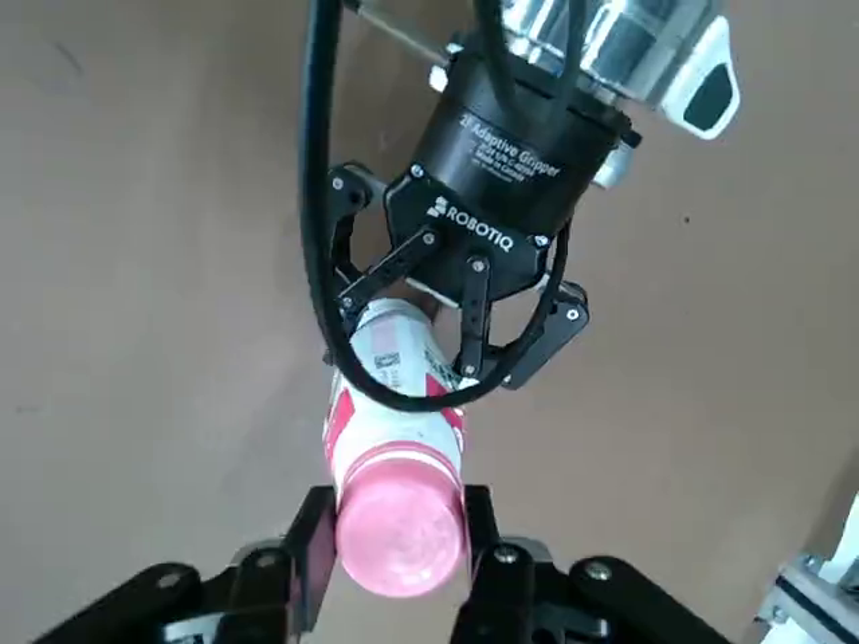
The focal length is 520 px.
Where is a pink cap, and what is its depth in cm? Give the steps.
Pixel: (400, 535)
Edge pixels: (400, 459), (400, 596)
Apparent span = 596 - 459 = 137 px
Real span ≈ 3.5 cm
Depth = focal length × real span / apparent span = 520 × 3.5 / 137 = 13.3 cm
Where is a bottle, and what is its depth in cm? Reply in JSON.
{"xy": [395, 462], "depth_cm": 14.2}
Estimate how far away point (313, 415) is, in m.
0.35
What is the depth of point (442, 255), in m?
0.19
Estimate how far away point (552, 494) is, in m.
0.41
